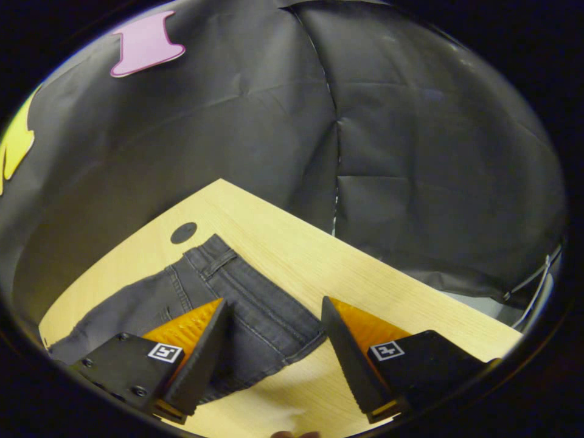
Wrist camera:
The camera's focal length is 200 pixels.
(1) The spot at pixel (369,104) — depth?
A: 66 centimeters B: 185 centimeters C: 111 centimeters D: 40 centimeters
Solution: D: 40 centimeters
(2) Quick sanity check: the spot at pixel (221,112) more than 10 centimeters out from the camera?
A: No B: Yes
Solution: B: Yes
(3) Based on this photo, what's the distance between the spot at pixel (248,153) and the spot at pixel (221,168)?
A: 3 centimeters B: 11 centimeters C: 7 centimeters D: 5 centimeters
Solution: C: 7 centimeters
(4) I'd like to know which is nearer the camera: the spot at pixel (410,266) or the spot at pixel (258,87).
A: the spot at pixel (258,87) B: the spot at pixel (410,266)
Solution: A: the spot at pixel (258,87)
(5) Checking: how far is the spot at pixel (258,87) from the spot at pixel (221,112)?
A: 15 centimeters B: 11 centimeters C: 7 centimeters
Solution: B: 11 centimeters
